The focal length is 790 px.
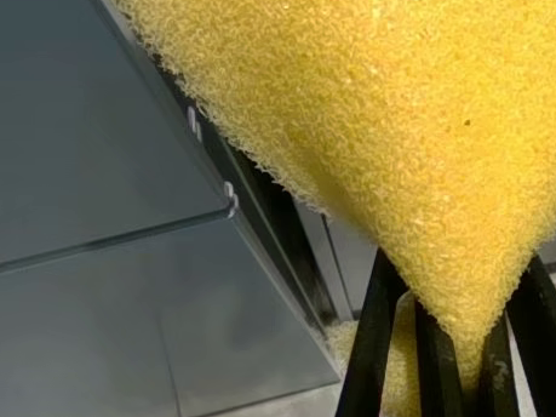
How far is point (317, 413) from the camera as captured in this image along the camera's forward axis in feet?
3.61

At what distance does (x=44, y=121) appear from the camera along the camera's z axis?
30.3 cm

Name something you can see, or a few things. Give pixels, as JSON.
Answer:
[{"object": "yellow sponge", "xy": [389, 24]}]

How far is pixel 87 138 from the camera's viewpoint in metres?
0.32

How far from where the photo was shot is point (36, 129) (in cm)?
30.8
